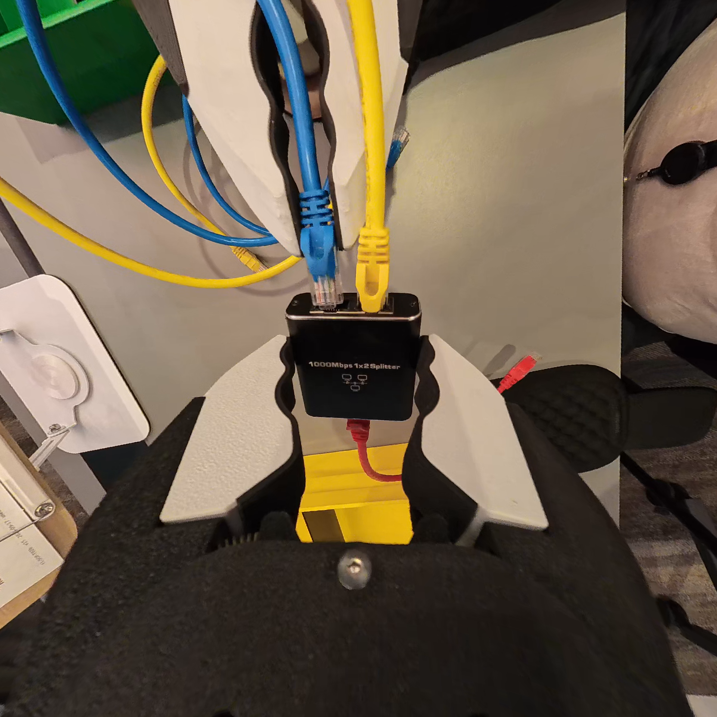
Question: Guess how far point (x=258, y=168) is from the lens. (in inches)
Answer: 3.7 in

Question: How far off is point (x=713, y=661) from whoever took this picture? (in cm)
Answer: 146.9 cm

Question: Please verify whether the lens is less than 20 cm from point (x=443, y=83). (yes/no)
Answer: no

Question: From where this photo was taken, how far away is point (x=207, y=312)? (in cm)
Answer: 33.4 cm

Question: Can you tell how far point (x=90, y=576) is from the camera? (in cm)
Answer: 5.1 cm

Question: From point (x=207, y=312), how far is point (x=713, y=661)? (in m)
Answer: 2.694 m

